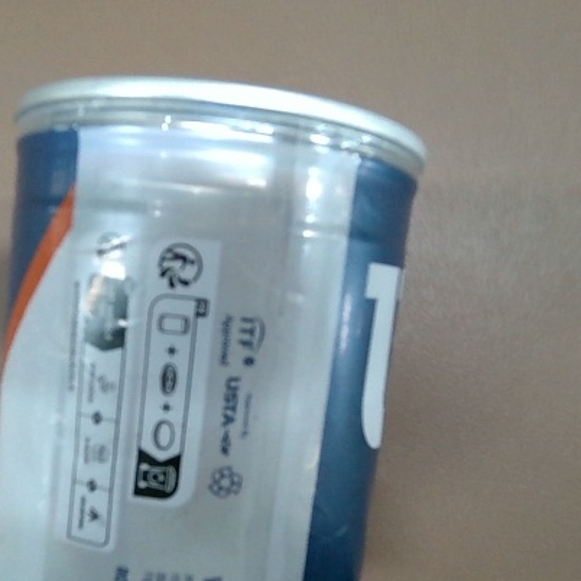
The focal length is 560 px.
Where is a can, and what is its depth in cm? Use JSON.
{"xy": [198, 403], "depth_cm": 7.8}
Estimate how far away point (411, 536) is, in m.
0.19
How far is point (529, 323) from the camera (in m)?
0.17
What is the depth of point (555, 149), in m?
0.17
